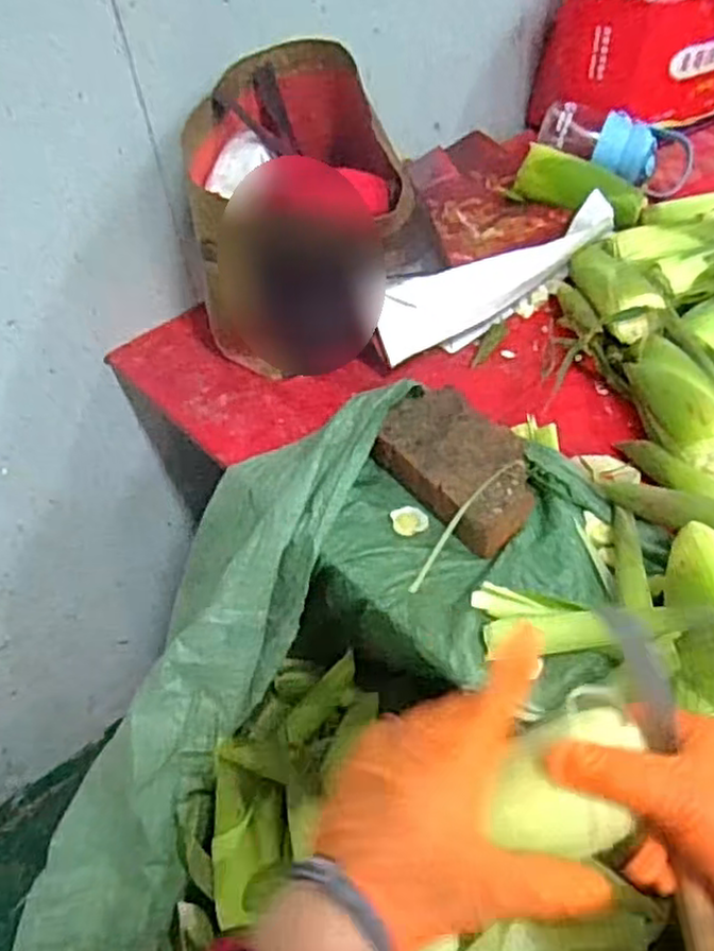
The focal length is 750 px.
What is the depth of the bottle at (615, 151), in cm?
113.2
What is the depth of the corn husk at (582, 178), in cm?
107.3
